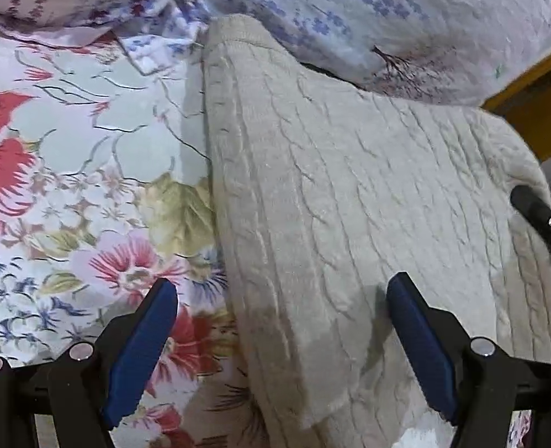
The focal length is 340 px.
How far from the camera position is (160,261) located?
140 mm

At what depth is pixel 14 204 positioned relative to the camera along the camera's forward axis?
10.5cm

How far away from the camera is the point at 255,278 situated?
0.126 meters

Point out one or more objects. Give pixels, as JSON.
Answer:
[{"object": "beige cable-knit garment", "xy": [341, 208]}]

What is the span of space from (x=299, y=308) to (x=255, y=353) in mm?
24

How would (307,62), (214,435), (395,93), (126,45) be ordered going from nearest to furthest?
(214,435) < (126,45) < (307,62) < (395,93)

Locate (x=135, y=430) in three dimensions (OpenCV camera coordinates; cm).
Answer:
(-5.2, 7.8, 10.3)

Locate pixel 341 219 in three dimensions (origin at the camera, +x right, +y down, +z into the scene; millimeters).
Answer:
(28, -2, 142)

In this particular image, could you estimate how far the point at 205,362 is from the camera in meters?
0.135

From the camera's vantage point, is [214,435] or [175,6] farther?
[175,6]

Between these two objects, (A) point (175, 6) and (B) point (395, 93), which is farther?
(B) point (395, 93)

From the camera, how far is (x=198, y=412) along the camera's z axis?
122mm

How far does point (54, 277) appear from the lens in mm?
107

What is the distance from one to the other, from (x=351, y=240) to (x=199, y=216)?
0.235ft

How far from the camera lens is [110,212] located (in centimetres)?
13.1

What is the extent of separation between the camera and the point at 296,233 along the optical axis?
132 millimetres

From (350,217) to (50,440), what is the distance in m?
0.152
